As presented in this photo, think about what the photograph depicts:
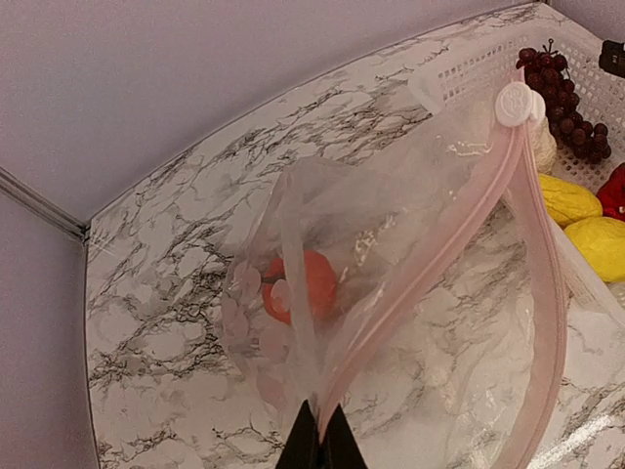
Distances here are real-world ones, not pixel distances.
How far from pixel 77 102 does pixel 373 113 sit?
0.504m

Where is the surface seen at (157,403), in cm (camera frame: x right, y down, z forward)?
(-21.6, 21.8, 37.1)

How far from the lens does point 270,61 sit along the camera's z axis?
0.516 metres

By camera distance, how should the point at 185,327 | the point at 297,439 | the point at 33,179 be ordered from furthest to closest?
1. the point at 33,179
2. the point at 185,327
3. the point at 297,439

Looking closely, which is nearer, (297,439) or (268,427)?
(297,439)

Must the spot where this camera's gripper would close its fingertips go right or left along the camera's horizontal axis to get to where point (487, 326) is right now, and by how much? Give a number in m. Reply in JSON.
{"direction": "right", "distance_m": 0.168}

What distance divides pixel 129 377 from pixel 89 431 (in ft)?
0.474

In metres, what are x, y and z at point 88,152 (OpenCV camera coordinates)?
(-0.446, -0.170, 0.517)

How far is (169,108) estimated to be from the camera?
52.2cm

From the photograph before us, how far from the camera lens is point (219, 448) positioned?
1.050 ft

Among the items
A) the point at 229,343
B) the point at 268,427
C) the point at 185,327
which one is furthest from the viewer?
the point at 185,327

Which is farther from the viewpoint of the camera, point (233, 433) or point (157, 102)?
point (157, 102)

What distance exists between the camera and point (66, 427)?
377 millimetres

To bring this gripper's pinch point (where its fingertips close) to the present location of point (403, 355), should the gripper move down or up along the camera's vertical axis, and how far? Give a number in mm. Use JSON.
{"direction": "down", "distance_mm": 61}

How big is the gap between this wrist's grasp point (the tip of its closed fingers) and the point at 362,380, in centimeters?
23.9

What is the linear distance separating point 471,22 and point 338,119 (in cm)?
36.1

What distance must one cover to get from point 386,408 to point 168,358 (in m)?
0.288

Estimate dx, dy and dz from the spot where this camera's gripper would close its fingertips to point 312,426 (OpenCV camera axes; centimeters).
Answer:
(-0.3, -0.6, -1.8)

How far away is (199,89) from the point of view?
20.28 inches

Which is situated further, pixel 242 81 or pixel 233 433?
pixel 242 81

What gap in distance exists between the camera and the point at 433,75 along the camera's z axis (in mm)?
333

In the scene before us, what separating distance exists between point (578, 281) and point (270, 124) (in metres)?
0.488

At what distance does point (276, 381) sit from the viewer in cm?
33.4

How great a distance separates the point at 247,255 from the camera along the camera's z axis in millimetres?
415

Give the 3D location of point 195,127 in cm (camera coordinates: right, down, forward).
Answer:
(-23.3, -21.5, 57.2)

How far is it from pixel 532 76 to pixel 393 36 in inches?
12.55

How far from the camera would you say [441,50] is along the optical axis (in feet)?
1.588
